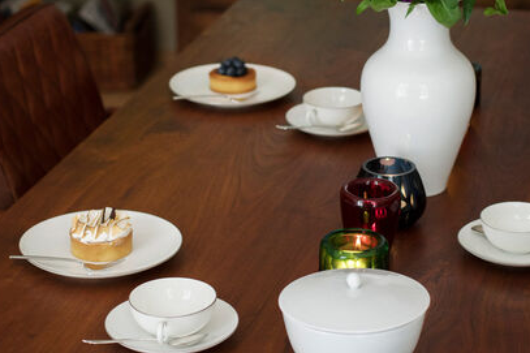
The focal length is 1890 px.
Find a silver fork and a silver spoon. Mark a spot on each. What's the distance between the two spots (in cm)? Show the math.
Silver fork: pixel (70, 261), depth ≈ 233.6 cm
Silver spoon: pixel (150, 339), depth ≈ 212.9 cm
Offset in the image plane ≈ 13.5 cm
Depth offset = 233.6 − 212.9 = 20.7 cm
Straight-line distance = √(offset in the image plane² + depth offset²) = √(13.5² + 20.7²) = 24.7 cm
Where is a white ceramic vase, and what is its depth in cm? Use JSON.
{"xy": [418, 95], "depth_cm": 252.6}
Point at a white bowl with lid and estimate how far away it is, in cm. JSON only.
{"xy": [353, 322], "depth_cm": 200.6}
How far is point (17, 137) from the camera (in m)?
2.91
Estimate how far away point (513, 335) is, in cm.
218.0
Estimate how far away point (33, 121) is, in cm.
300.0
